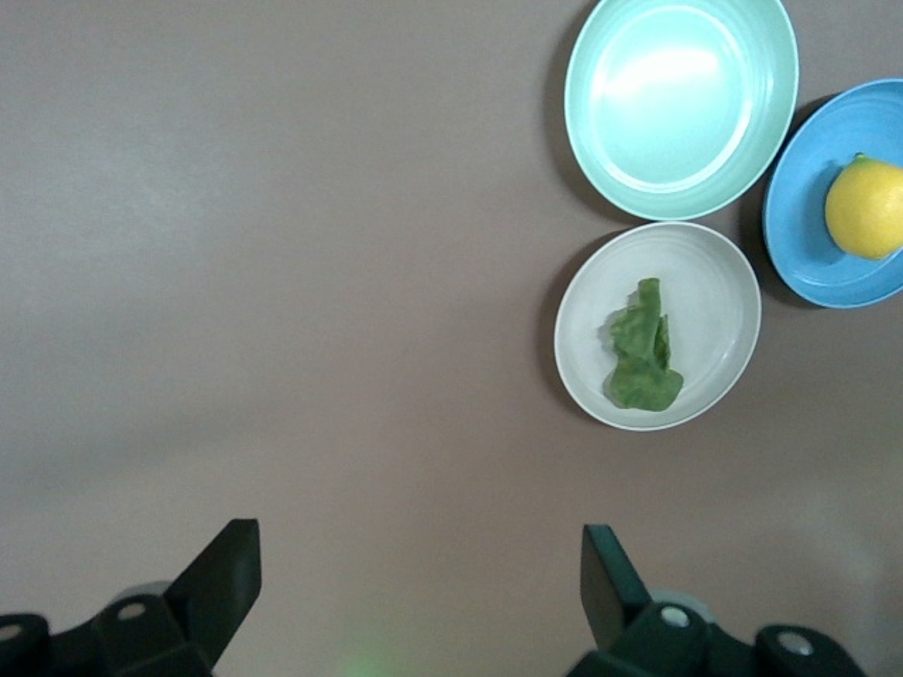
If the camera pans steadily, which direction, right or left, keeps the mint-green plate at (682, 85) in view the longest?
(a) right
(b) left
(a)
Which half, top or bottom, does the green wrinkled lettuce occupy after the frame is given a three-quarter turn anticlockwise?
(a) bottom
(b) top
(a)
